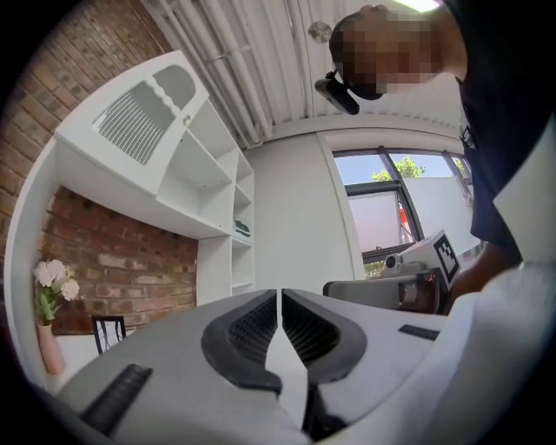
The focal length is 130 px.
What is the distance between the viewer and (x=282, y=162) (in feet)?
5.264

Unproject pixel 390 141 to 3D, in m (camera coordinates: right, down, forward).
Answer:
(1.775, -1.302, 1.520)

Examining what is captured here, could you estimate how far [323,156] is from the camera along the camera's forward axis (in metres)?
1.508

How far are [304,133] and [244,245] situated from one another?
72.76 inches

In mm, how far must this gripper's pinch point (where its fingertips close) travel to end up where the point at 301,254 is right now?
1090

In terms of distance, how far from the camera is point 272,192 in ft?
4.801

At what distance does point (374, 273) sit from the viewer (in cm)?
121.5

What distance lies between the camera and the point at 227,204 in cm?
72.2

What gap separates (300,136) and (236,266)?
1900 millimetres

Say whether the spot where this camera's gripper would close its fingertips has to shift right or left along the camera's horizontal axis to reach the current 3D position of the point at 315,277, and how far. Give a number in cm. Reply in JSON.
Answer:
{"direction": "right", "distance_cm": 30.4}

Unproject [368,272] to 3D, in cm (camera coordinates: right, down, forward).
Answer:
(99.0, 55.7, 123.9)

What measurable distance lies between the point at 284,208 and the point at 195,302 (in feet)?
3.646

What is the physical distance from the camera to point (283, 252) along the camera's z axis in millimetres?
1196

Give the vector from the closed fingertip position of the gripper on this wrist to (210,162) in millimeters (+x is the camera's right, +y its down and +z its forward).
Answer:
(-368, -364, 495)

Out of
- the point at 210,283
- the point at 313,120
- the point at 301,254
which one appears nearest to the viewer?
the point at 210,283

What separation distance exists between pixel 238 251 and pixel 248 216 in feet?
0.912

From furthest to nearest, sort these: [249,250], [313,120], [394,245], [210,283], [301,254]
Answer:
[313,120] > [394,245] > [301,254] > [249,250] > [210,283]

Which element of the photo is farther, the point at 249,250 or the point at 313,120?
the point at 313,120

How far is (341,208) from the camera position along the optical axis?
3.995 ft

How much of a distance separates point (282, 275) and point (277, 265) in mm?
106

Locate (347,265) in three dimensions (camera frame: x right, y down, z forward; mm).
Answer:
(593, 375, 1031)

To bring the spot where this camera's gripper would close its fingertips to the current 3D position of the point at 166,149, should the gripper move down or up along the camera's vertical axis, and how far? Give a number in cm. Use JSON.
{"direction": "up", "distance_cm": 28.6}

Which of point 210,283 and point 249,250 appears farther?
point 249,250

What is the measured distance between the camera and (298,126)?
5.272 feet

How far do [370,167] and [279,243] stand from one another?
179.6 centimetres

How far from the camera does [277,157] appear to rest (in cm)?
165.6
